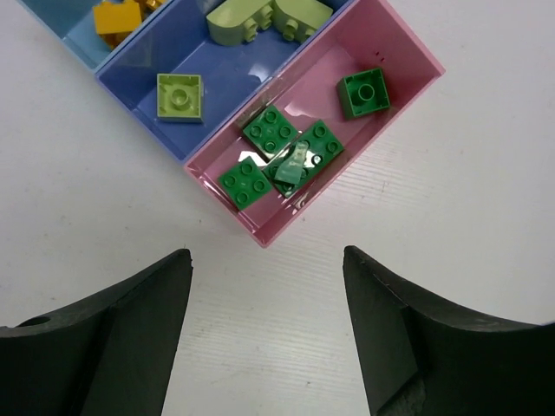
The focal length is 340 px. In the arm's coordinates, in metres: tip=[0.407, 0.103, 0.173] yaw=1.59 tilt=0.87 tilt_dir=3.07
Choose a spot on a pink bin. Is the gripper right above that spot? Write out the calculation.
Pink bin: pixel (342, 56)
Where the gripper would land: (260, 239)
Gap right in the picture ≈ 0.073 m
Gap up in the picture ≈ 0.146 m
Picture right, in the arm's axes = (cos(yaw), sin(yaw)) = (cos(1.59), sin(1.59)) = (-0.019, 1.000)
Picture up, in the arm's axes = (-sin(yaw), cos(yaw)) = (-1.000, -0.019)
Move = gap right × picture right + gap up × picture up = 0.073 × (-0.019, 1.000) + 0.146 × (-1.000, -0.019) = (-0.147, 0.070) m
New position = tip + move = (0.407, 0.103) + (-0.147, 0.070) = (0.260, 0.173) m
Distance to move = √((-0.147)² + 0.070²) = 0.163 m
Lined up (within 0.02 m)? 0.163 ≥ 0.02, so no
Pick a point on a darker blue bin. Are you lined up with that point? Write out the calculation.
Darker blue bin: pixel (235, 78)
Where the gripper would land: (260, 239)
Gap right in the picture ≈ -0.017 m
Gap up in the picture ≈ 0.126 m
Picture right, in the arm's axes = (cos(yaw), sin(yaw)) = (cos(1.59), sin(1.59)) = (-0.019, 1.000)
Picture up, in the arm's axes = (-sin(yaw), cos(yaw)) = (-1.000, -0.019)
Move = gap right × picture right + gap up × picture up = -0.017 × (-0.019, 1.000) + 0.126 × (-1.000, -0.019) = (-0.126, -0.019) m
New position = tip + move = (0.407, 0.103) + (-0.126, -0.019) = (0.281, 0.084) m
Distance to move = √((-0.126)² + (-0.019)²) = 0.127 m
Lined up (within 0.02 m)? 0.127 ≥ 0.02, so no
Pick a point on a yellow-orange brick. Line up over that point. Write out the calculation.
Yellow-orange brick: pixel (117, 16)
Where the gripper would land: (260, 239)
Gap right in the picture ≈ -0.096 m
Gap up in the picture ≈ 0.156 m
Picture right, in the arm's axes = (cos(yaw), sin(yaw)) = (cos(1.59), sin(1.59)) = (-0.019, 1.000)
Picture up, in the arm's axes = (-sin(yaw), cos(yaw)) = (-1.000, -0.019)
Move = gap right × picture right + gap up × picture up = -0.096 × (-0.019, 1.000) + 0.156 × (-1.000, -0.019) = (-0.154, -0.099) m
New position = tip + move = (0.407, 0.103) + (-0.154, -0.099) = (0.253, 0.004) m
Distance to move = √((-0.154)² + (-0.099)²) = 0.183 m
Already lined up (within 0.02 m)? 0.183 ≥ 0.02, so no
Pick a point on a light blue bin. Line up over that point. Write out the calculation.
Light blue bin: pixel (65, 21)
Where the gripper would land: (260, 239)
Gap right in the picture ≈ -0.141 m
Gap up in the picture ≈ 0.162 m
Picture right, in the arm's axes = (cos(yaw), sin(yaw)) = (cos(1.59), sin(1.59)) = (-0.019, 1.000)
Picture up, in the arm's axes = (-sin(yaw), cos(yaw)) = (-1.000, -0.019)
Move = gap right × picture right + gap up × picture up = -0.141 × (-0.019, 1.000) + 0.162 × (-1.000, -0.019) = (-0.159, -0.144) m
New position = tip + move = (0.407, 0.103) + (-0.159, -0.144) = (0.248, -0.041) m
Distance to move = √((-0.159)² + (-0.144)²) = 0.215 m
Already lined up (within 0.02 m)? 0.215 ≥ 0.02, so no
